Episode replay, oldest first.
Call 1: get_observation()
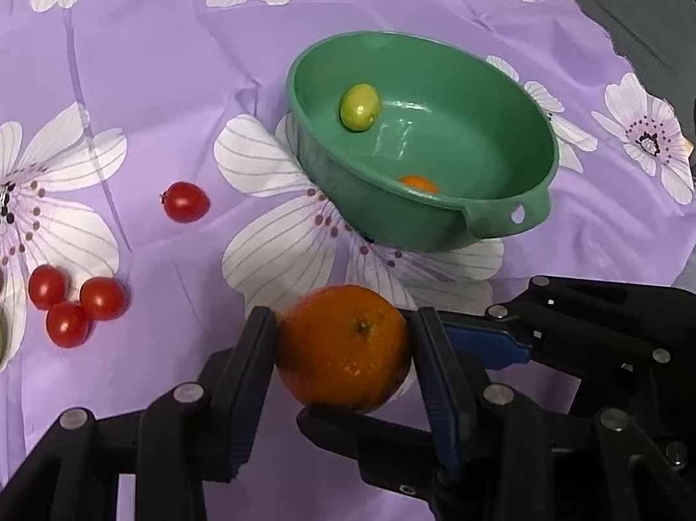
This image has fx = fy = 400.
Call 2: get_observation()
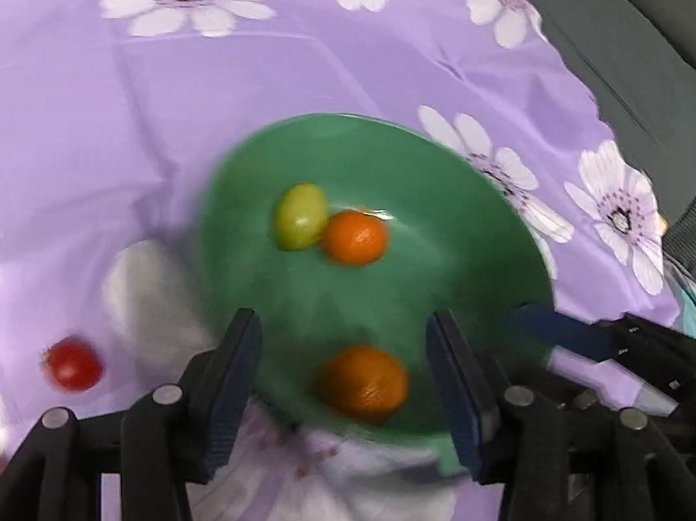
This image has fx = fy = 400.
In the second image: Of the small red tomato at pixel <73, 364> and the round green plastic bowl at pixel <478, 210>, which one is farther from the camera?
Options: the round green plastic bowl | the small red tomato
the round green plastic bowl
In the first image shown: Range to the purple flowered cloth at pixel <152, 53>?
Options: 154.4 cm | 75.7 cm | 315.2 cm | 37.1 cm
37.1 cm
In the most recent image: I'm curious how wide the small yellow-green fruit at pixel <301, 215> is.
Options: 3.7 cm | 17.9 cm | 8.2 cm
3.7 cm
